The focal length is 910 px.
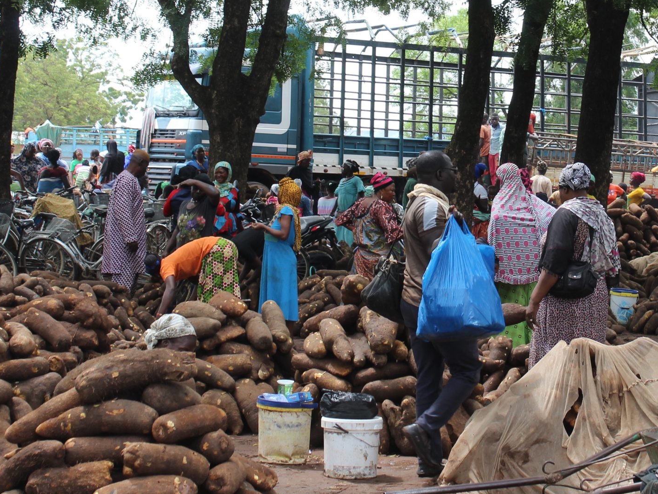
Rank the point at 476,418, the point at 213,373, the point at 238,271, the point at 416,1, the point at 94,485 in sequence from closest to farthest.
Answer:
the point at 94,485
the point at 476,418
the point at 213,373
the point at 238,271
the point at 416,1

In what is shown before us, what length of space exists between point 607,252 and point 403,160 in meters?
12.5

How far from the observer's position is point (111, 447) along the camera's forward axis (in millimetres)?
3996

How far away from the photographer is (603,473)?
207 inches

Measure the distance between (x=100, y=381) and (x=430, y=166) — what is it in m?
2.47

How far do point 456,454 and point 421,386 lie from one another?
0.54m

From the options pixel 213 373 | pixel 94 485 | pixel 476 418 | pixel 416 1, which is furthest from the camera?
pixel 416 1

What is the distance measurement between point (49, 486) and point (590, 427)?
10.5 ft

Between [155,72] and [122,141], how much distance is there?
1971 cm

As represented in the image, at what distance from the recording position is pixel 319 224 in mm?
13198

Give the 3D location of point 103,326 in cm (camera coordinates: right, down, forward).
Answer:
(-202, 72, 844)

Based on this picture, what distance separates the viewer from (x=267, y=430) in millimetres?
6120

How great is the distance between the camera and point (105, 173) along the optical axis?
17.6m

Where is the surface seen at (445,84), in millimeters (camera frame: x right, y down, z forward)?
(2401, -3329, 18651)

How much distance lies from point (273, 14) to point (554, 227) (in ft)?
26.1

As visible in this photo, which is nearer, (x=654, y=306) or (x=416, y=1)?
(x=654, y=306)

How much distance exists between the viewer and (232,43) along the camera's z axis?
12705 millimetres

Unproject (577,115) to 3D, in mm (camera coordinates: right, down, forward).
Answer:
(5561, -2942, 20141)

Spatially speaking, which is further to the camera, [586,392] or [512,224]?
[512,224]

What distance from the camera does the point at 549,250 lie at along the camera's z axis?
590 centimetres

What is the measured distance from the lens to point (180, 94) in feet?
59.1

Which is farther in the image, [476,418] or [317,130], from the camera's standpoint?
[317,130]

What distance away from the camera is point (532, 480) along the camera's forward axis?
4242 millimetres
